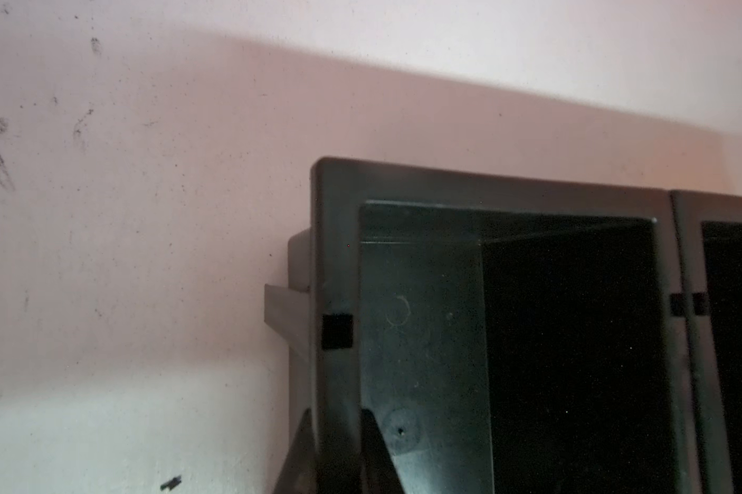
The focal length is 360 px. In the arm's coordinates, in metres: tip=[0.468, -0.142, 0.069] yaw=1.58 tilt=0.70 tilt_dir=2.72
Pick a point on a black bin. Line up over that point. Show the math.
Black bin: pixel (484, 182)
Going straight down, the gripper lands at: (329, 436)
Gap right in the picture ≈ 0.040 m
Gap up in the picture ≈ 0.064 m
Picture right, in the arm's axes = (cos(yaw), sin(yaw)) = (cos(1.58), sin(1.58)) = (-0.009, 1.000)
Picture up, in the arm's axes = (-sin(yaw), cos(yaw)) = (-1.000, -0.009)
Move = gap right · picture right + gap up · picture up = 0.040 · (-0.009, 1.000) + 0.064 · (-1.000, -0.009) = (-0.064, 0.039) m
Target = tip + move = (0.468, -0.142) + (-0.064, 0.039) = (0.404, -0.103) m
Distance to move = √((-0.064)² + 0.039²) = 0.075 m
Lined up already (within 0.02 m)? 0.075 ≥ 0.02, so no
